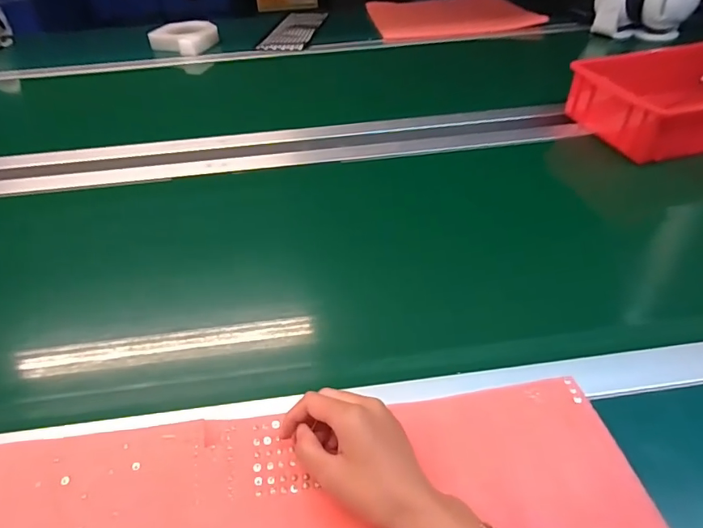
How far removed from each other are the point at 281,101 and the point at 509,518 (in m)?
1.538

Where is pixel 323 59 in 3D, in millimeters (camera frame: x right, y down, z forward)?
(-97, -698, 1546)

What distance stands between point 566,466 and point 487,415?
63 mm

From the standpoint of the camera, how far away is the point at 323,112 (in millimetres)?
1673

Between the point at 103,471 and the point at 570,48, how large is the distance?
1.361 m

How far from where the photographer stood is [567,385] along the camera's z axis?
391 mm

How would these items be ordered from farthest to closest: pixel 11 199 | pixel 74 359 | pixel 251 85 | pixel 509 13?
pixel 251 85
pixel 509 13
pixel 11 199
pixel 74 359

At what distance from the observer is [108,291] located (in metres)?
0.911

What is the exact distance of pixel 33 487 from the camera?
33.4 centimetres

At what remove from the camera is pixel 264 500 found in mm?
329

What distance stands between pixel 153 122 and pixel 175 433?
4.587ft

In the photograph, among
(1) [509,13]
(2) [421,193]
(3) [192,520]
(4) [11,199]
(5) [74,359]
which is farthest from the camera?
(1) [509,13]

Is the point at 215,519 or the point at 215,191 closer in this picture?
the point at 215,519

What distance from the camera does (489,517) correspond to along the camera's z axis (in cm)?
32.5

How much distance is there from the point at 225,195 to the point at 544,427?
820 mm

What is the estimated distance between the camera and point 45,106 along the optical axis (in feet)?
4.462

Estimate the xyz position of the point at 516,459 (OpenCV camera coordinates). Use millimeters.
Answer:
(125, 148, 349)

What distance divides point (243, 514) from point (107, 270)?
0.733 meters

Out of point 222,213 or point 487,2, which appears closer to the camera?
point 222,213

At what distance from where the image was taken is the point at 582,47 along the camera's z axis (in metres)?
1.172

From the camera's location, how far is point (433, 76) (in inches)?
58.00

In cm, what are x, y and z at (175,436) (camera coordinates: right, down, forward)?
(-14.0, 13.8, 35.5)

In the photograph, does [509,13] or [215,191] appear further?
[509,13]
